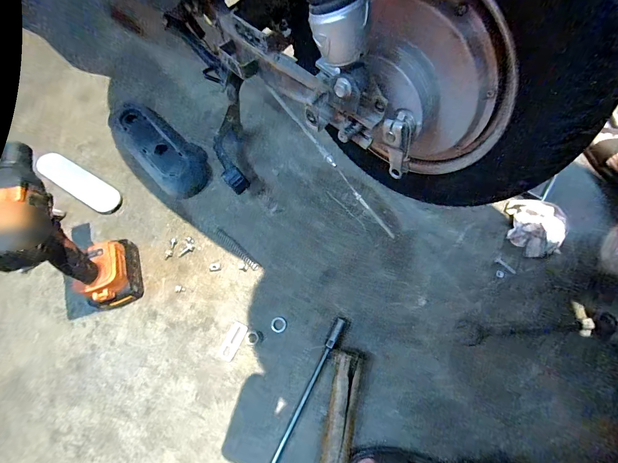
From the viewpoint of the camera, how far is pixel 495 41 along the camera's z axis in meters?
0.276

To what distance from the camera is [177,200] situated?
1.970 feet

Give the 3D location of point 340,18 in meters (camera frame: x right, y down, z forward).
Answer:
(0.025, -0.173, 0.240)

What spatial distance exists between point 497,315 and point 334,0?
1.718 ft

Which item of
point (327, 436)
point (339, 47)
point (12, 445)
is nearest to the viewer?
point (339, 47)

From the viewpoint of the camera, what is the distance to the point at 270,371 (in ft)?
1.564

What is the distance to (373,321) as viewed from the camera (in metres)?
0.508

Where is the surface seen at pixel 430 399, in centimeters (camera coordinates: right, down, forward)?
(19.0, 26.3, 46.1)

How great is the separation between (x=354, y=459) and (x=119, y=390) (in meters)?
0.377

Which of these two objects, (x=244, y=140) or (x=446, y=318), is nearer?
(x=446, y=318)

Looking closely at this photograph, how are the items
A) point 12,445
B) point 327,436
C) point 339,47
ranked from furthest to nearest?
1. point 12,445
2. point 327,436
3. point 339,47

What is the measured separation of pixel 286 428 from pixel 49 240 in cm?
41.9

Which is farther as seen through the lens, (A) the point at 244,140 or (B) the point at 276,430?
(A) the point at 244,140

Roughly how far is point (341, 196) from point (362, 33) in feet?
1.189

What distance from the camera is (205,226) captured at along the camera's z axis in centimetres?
58.6

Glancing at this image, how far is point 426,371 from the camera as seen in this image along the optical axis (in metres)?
0.479

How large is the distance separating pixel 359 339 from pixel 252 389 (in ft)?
0.622

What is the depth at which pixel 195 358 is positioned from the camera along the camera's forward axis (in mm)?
490

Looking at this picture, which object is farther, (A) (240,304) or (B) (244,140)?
(B) (244,140)

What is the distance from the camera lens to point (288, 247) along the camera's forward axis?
0.564m

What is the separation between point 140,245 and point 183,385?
27.4 centimetres

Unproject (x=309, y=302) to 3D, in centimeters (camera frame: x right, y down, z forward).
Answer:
(0.1, 12.5, 52.1)

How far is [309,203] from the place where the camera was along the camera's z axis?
0.603m
